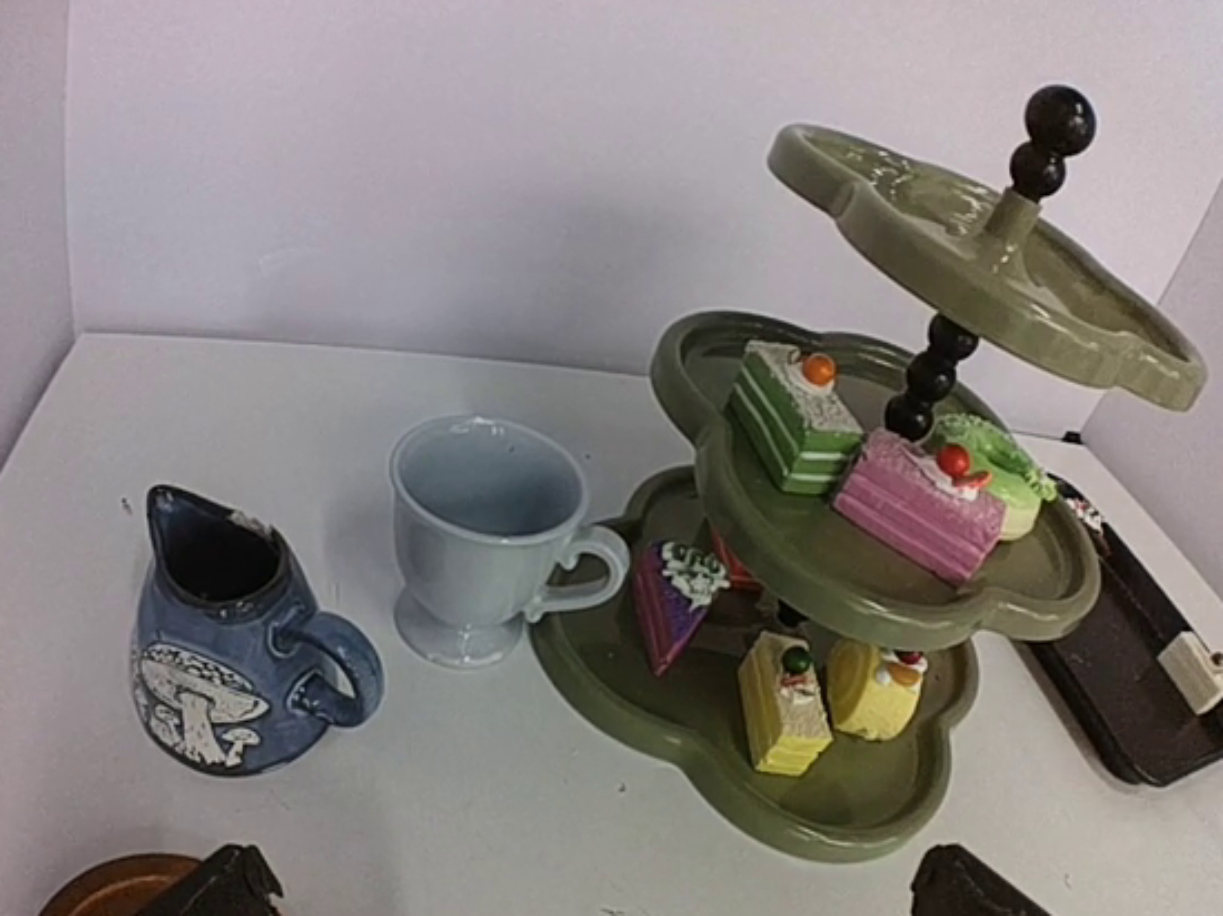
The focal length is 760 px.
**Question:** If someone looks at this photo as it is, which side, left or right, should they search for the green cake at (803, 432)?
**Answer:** right

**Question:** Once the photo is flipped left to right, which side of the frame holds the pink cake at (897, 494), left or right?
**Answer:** left

